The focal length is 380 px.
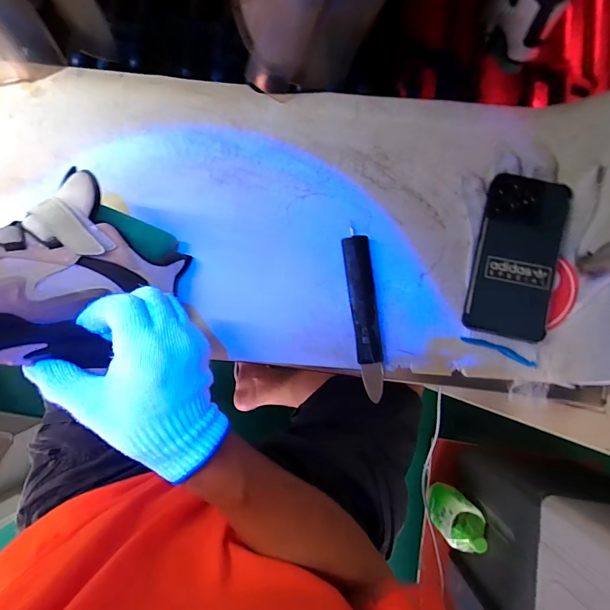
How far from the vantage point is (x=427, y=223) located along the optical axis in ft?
1.314

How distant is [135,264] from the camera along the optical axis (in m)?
0.334

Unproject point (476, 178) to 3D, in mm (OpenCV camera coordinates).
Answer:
(182, -135, 400)

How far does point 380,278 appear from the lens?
0.399 m

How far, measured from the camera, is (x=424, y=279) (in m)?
0.397

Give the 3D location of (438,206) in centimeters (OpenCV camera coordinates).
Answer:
(14.2, -10.5, 40.1)

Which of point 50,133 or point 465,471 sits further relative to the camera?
point 465,471

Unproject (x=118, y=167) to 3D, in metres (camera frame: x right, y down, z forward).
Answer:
(-0.200, -0.148, 0.404)

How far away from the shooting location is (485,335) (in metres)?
0.380

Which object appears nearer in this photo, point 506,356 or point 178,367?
point 178,367

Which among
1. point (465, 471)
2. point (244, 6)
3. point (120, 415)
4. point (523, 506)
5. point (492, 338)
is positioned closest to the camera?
point (120, 415)

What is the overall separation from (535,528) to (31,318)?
779 mm

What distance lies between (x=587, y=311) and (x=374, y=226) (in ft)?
0.714

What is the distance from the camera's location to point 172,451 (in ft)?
0.929

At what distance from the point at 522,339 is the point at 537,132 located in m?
0.215

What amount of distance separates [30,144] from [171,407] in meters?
0.344

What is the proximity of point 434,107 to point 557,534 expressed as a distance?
0.628 m

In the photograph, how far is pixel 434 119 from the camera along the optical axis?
40.3 centimetres

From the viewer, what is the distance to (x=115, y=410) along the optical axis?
26.7cm

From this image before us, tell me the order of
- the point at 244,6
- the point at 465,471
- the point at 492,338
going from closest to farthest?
the point at 492,338 < the point at 244,6 < the point at 465,471

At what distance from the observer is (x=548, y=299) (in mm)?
362

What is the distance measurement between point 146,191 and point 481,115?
1.200 feet
